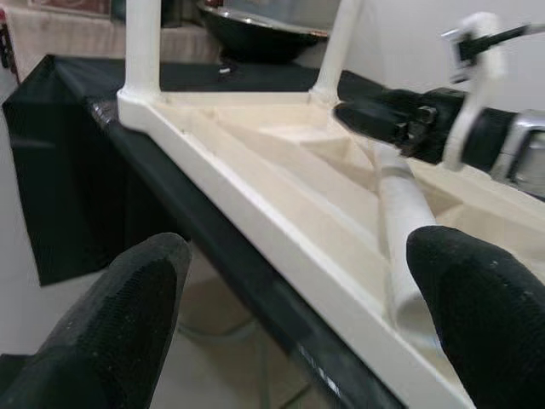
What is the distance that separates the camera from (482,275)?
7.1 centimetres

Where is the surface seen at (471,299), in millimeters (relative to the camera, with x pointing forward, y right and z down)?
(73, 42, 20)

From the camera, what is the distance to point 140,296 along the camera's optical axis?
70mm

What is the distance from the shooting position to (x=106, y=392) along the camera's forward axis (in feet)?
0.194

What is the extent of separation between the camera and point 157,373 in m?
0.076

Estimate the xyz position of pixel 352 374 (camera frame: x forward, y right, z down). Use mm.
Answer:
(206, 47, 102)

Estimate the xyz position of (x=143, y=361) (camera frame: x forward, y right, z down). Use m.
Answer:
(0.069, -0.026, 0.032)

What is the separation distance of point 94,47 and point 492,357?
100.9 cm

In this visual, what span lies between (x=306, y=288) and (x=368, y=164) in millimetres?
202

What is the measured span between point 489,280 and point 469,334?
0.52 inches

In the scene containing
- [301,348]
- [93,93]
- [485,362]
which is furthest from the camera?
[93,93]

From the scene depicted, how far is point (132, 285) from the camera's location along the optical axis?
0.070 m

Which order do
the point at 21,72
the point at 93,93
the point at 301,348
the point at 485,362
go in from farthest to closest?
the point at 21,72, the point at 93,93, the point at 301,348, the point at 485,362

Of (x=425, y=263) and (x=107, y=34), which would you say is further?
(x=107, y=34)

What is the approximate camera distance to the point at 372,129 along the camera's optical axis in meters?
0.283

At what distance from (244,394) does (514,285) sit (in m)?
0.874

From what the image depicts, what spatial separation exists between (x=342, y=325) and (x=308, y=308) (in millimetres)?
29

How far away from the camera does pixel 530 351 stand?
6.1cm

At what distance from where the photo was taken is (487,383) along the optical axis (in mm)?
69

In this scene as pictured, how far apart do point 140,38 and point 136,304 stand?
0.375m

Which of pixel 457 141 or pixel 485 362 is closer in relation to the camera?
pixel 485 362

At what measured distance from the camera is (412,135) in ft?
0.875

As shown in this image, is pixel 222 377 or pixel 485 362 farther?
pixel 222 377
